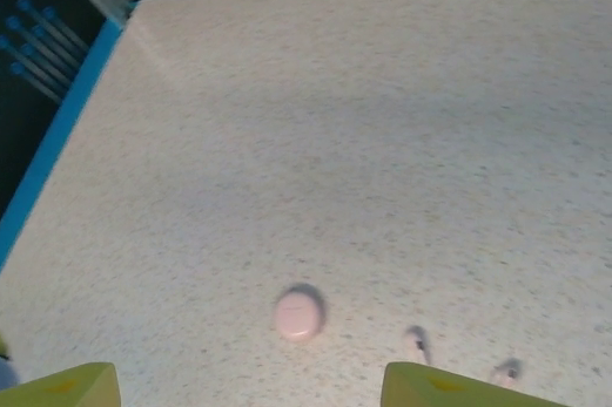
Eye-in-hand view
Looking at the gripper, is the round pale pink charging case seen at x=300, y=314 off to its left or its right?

Right.

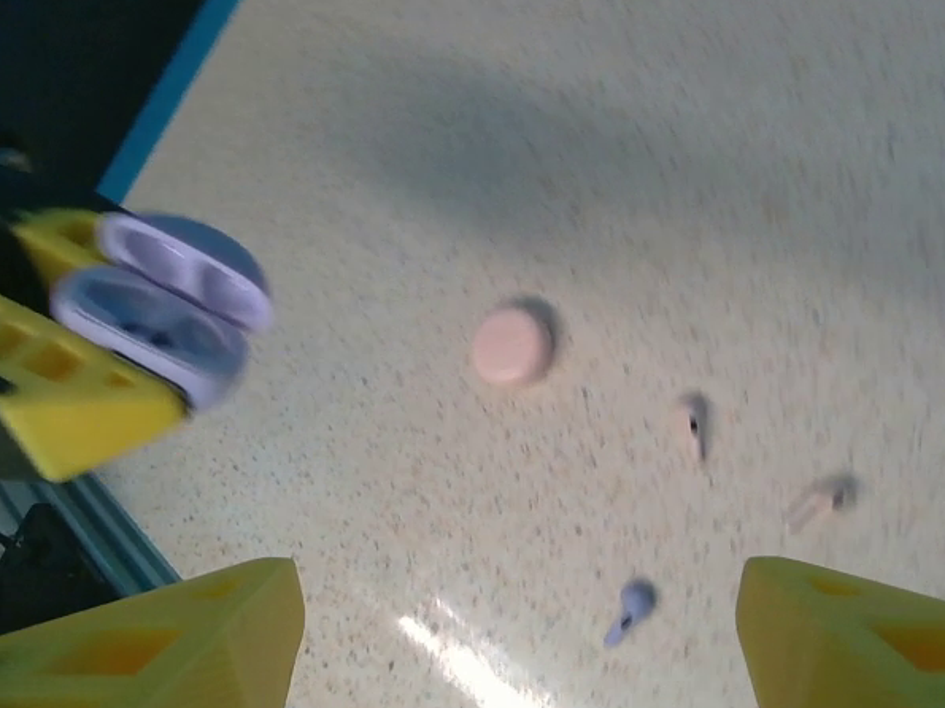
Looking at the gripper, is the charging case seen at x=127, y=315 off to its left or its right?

Left.

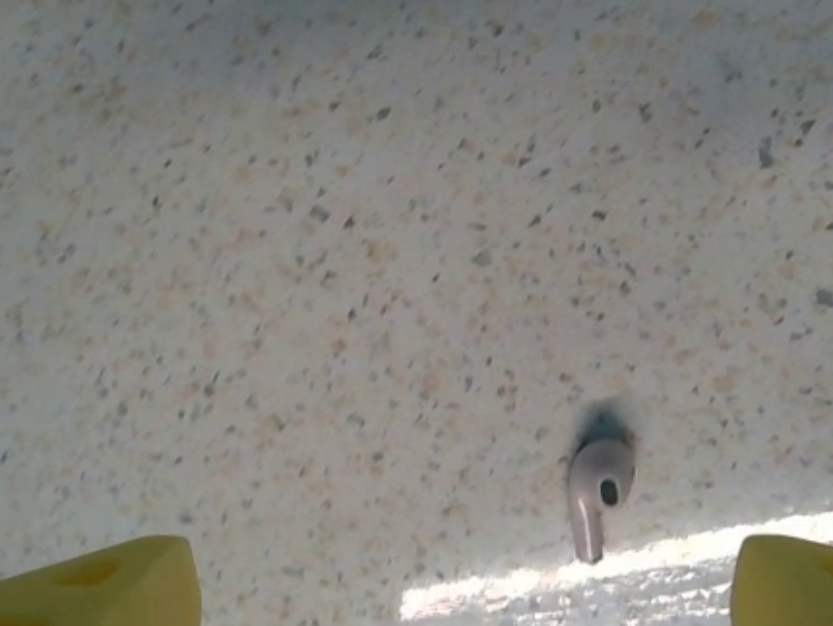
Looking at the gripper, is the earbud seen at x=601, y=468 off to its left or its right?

Right.

